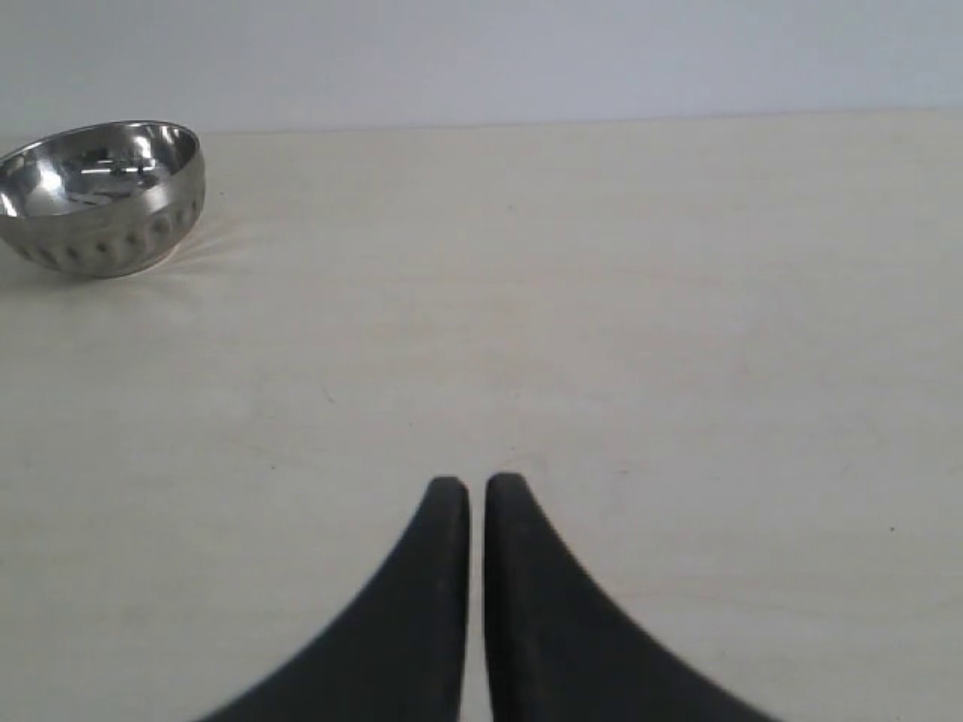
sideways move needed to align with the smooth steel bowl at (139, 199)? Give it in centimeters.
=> 19.3 cm to the left
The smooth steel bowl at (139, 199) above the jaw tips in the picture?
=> yes
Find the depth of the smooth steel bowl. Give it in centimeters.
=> about 43.4 cm
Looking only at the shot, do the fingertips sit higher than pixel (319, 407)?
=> no
